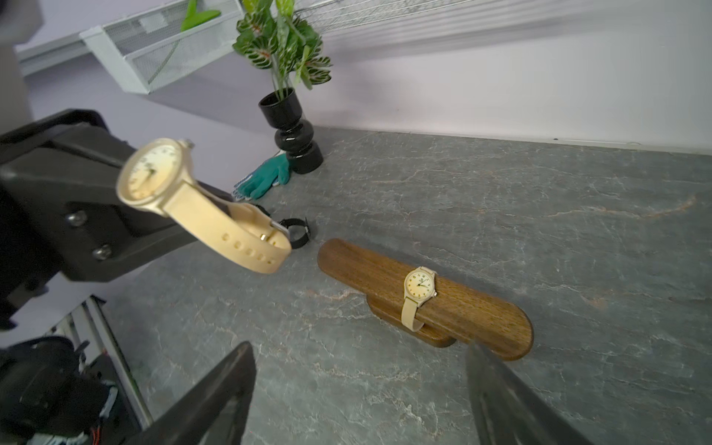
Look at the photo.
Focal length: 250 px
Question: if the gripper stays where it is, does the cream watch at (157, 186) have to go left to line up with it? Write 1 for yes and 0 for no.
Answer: 0

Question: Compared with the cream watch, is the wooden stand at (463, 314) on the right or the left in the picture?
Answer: Right

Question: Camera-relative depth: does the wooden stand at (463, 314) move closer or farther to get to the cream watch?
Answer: Closer

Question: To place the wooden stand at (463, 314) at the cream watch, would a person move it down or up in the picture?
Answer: Up

